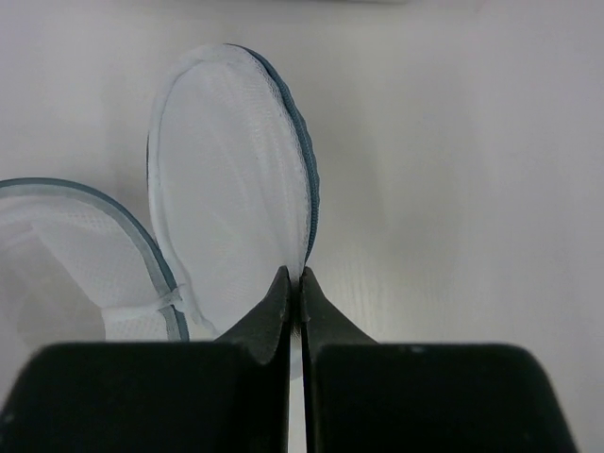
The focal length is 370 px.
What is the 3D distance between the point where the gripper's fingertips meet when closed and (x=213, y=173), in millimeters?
76

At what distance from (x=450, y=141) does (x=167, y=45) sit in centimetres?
26.5

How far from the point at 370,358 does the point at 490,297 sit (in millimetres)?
323

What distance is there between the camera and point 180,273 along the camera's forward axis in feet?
0.739

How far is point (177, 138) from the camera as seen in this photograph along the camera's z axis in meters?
0.200

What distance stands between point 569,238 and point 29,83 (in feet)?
1.612

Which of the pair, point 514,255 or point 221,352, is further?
point 514,255

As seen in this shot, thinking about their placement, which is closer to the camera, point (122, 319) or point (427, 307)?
point (122, 319)

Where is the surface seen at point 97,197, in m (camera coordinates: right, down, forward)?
(-0.157, -0.023, 0.283)

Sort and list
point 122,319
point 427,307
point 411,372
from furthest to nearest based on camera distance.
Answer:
point 427,307 → point 122,319 → point 411,372

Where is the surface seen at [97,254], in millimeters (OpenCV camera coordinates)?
(-155, 20, 280)

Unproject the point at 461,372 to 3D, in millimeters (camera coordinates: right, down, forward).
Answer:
(14, 13, 32)

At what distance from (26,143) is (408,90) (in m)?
0.337

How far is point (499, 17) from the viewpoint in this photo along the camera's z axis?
0.333 meters

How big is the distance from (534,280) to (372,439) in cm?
34.7

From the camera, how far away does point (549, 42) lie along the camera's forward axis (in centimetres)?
33.2

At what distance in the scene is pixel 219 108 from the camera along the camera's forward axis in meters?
0.171

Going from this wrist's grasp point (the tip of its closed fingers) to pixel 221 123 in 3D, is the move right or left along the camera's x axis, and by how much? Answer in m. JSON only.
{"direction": "left", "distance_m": 0.035}

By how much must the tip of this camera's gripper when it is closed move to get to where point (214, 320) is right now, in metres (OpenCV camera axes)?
(-0.048, 0.034, 0.067)

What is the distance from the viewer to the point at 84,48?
324 millimetres

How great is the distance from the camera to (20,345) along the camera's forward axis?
289mm

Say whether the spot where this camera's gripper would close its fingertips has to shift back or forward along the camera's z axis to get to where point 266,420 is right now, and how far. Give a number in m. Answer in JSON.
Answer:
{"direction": "back", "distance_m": 0.093}

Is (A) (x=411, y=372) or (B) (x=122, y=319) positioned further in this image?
(B) (x=122, y=319)

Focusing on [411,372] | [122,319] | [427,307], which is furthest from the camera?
[427,307]

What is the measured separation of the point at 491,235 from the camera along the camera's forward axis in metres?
0.317

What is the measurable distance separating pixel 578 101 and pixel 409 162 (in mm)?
166

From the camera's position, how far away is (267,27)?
1.078 ft
